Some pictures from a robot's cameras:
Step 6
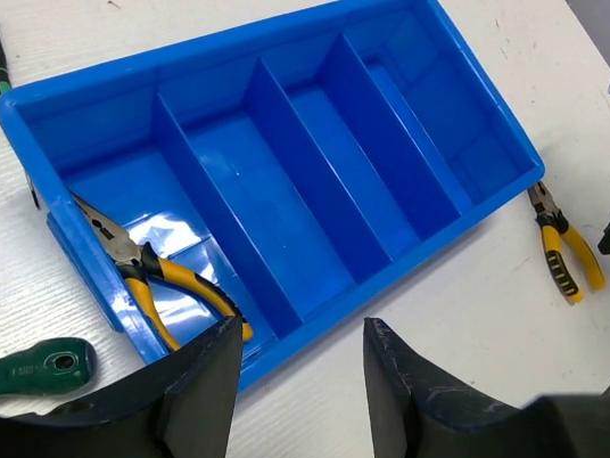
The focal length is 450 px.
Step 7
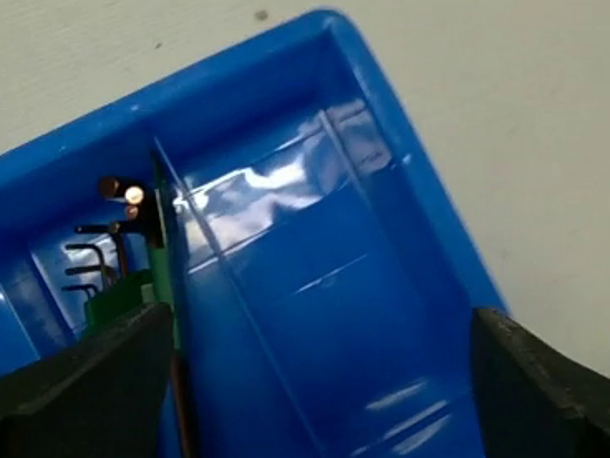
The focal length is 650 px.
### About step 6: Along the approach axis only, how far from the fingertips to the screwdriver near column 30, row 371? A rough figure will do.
roughly 3 cm

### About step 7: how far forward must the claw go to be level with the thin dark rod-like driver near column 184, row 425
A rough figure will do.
roughly 5 cm

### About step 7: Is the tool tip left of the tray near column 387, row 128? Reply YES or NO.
YES

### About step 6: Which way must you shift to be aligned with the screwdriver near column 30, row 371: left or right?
left

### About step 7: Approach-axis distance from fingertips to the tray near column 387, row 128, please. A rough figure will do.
roughly 12 cm

